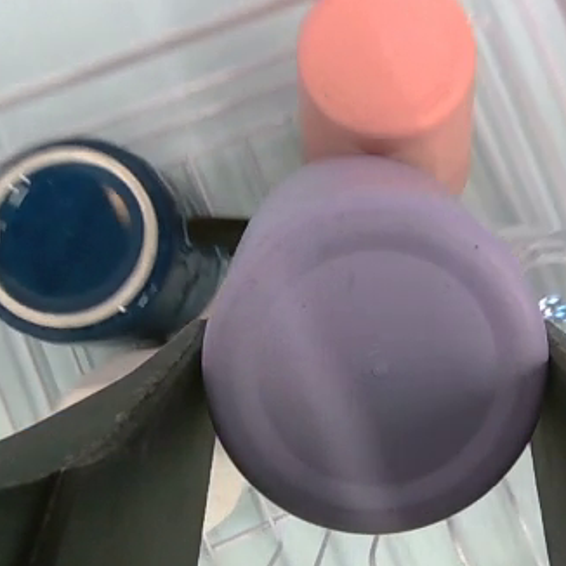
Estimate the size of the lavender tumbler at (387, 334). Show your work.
True size ~ 6.2 cm
Edge pixels: (298, 514), (454, 202)
Apparent size = sqrt((454 - 298)**2 + (514 - 202)**2) = 349 px
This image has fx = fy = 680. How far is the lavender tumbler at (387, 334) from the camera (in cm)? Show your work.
Distance = focal length * true size / apparent size = 680 * 6.2 / 349 = 12.1 cm
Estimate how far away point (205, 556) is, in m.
0.357
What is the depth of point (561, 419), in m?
0.113
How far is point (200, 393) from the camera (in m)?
0.120
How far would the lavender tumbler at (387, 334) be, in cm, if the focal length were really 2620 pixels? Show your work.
Distance = focal length * true size / apparent size = 2620 * 6.2 / 349 = 46.5 cm
